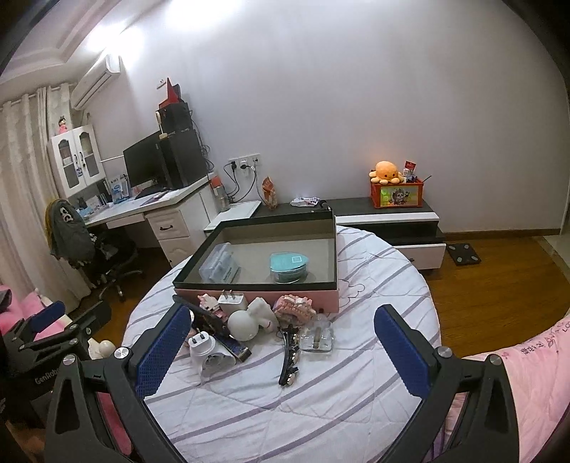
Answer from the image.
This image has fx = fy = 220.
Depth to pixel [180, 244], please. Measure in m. about 1.31 m
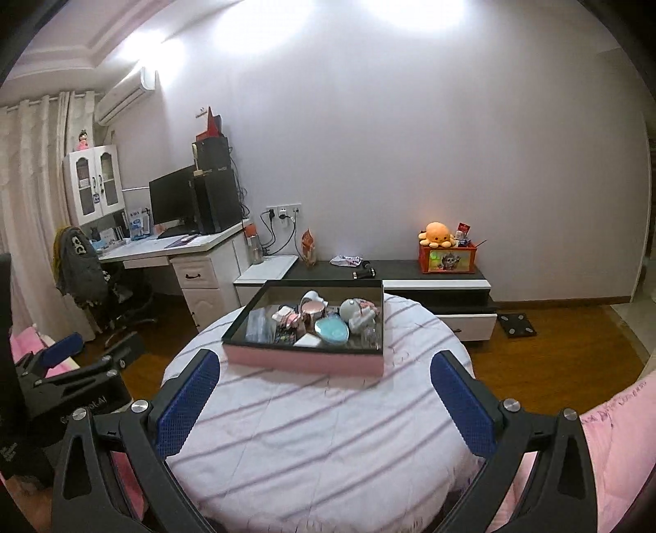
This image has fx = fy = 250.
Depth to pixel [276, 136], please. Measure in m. about 1.38 m
